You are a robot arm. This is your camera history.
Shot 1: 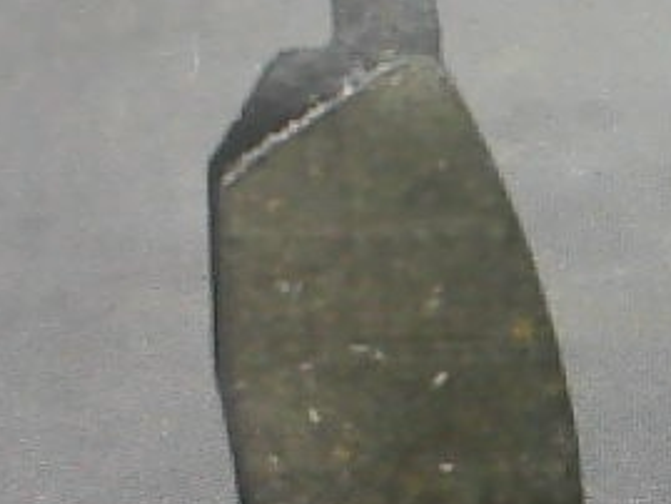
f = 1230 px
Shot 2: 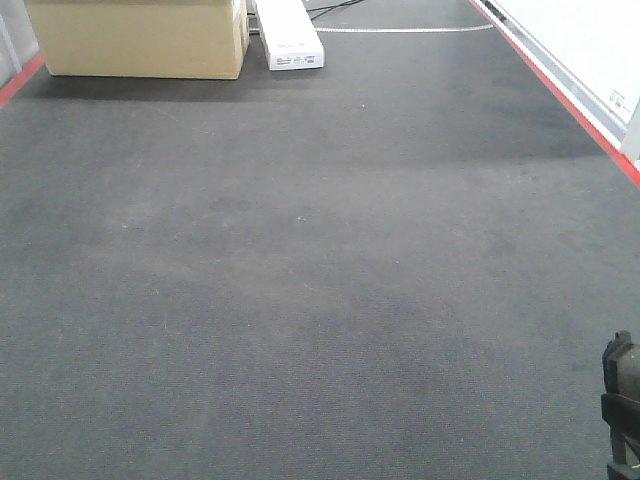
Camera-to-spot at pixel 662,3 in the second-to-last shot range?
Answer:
29.4 inches
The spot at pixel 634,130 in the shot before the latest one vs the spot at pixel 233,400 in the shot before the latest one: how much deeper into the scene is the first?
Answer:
19.8 inches
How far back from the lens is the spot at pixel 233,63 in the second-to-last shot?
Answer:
29.0 inches
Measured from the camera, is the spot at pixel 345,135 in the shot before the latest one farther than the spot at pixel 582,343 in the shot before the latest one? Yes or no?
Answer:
no
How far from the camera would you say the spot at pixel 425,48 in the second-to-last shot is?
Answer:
5.4 inches
